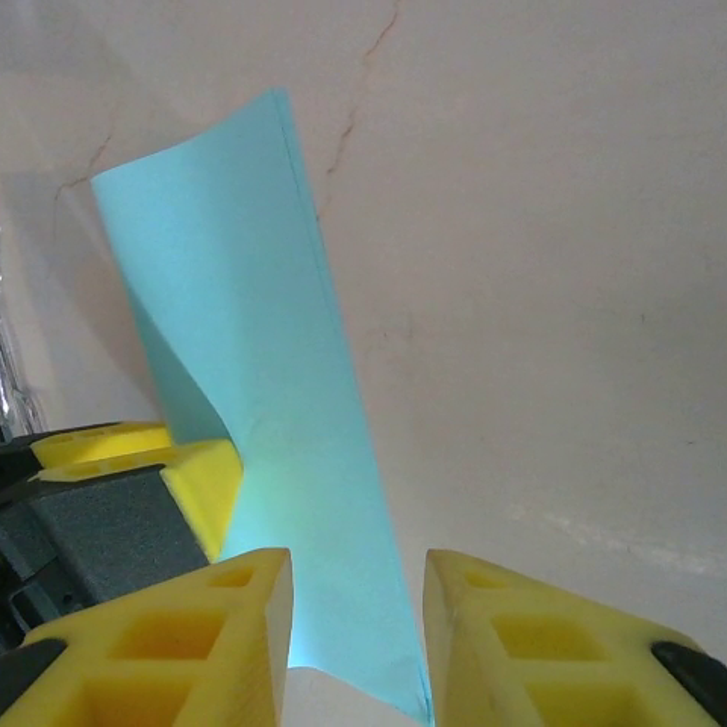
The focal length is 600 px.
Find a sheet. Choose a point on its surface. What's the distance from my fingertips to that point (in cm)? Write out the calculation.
Where the fingertips would meet: pixel (358, 576), depth ~ 9.4 cm
Sheet: pixel (264, 380), depth ~ 19.8 cm
Forward = object depth - fingertip depth = 19.8 - 9.4 = 10.4 cm
Right of the fingertips ~ -3.0 cm
Down from the fingertips ~ -2.8 cm
Total distance = sqrt(forward**2 + right**2 + down**2) = sqrt(10.4**2 + (-3.0)**2 + (-2.8)**2) = 11.2 cm
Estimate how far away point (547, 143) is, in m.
0.112
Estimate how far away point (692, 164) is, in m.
0.097
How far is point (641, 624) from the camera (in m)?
0.067
